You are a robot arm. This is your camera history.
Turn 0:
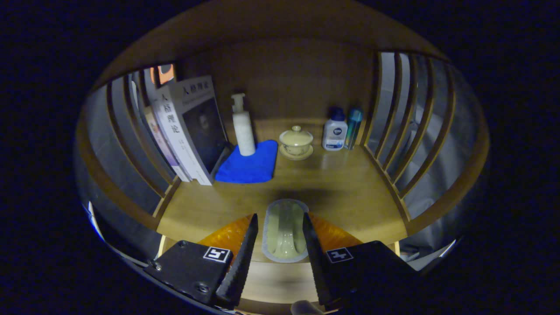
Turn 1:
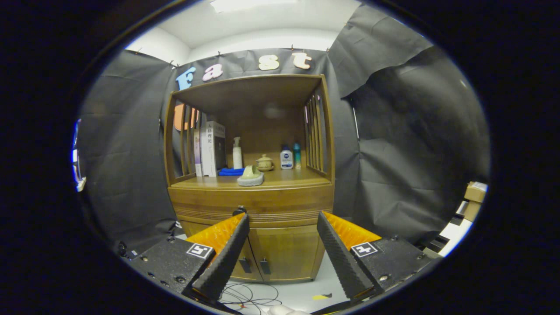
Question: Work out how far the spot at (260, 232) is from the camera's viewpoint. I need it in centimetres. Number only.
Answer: 38.3

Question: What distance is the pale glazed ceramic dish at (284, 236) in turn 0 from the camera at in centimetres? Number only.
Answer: 15.4

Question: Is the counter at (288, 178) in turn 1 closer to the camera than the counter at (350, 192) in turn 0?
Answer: no

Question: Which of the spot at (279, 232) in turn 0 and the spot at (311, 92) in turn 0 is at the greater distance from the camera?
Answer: spot at (311, 92) in turn 0

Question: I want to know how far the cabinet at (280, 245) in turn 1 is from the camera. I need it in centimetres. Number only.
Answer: 39.2

